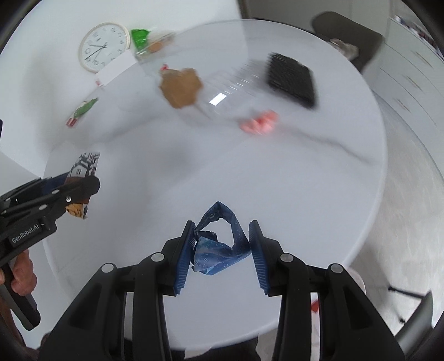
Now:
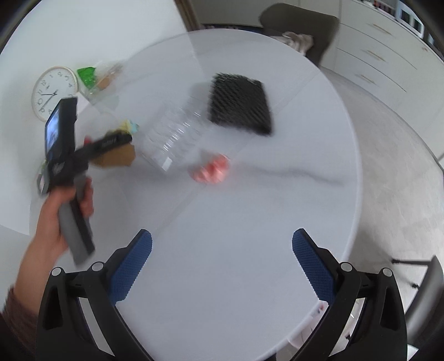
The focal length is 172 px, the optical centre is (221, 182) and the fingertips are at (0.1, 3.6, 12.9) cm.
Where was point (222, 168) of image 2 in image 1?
[271, 121]
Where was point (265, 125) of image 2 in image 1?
[311, 100]
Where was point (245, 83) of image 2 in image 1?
[296, 65]
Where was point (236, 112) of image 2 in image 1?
[287, 83]
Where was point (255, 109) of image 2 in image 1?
[303, 86]
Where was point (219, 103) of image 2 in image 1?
[274, 73]
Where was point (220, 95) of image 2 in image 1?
[275, 67]
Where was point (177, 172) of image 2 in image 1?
[225, 121]
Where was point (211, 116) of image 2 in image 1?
[268, 79]
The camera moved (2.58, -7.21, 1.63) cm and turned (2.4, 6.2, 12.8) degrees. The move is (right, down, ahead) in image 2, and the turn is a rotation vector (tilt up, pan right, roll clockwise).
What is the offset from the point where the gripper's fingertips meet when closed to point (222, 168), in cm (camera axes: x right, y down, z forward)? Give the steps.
Same point in image 1: (271, 121)
Lens distortion: too large to triangulate
Estimated depth ≈ 22.7 cm
Right of the camera = (x - centre x) * depth / focal length = (222 - 221) * 22.7 / 172 = 0.1 cm
Down from the camera = (y - centre y) * depth / focal length = (168 - 182) * 22.7 / 172 = -1.8 cm
Offset = (right, down, depth) - fingertips = (0.1, -1.8, 22.7) - (0.1, 3.6, 12.9) = (0.0, -5.4, 9.8) cm
Between the fingers? no
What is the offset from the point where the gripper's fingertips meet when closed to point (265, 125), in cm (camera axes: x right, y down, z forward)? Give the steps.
Same point in image 1: (311, 100)
Lens distortion: too large to triangulate
Estimated depth ≈ 23.9 cm
Right of the camera ≈ 6.5 cm
Down from the camera ≈ -8.4 cm
Offset = (right, down, depth) - fingertips = (6.5, -8.4, 23.9) - (0.1, 3.6, 12.9) = (6.4, -12.0, 11.0) cm
Between the fingers? no
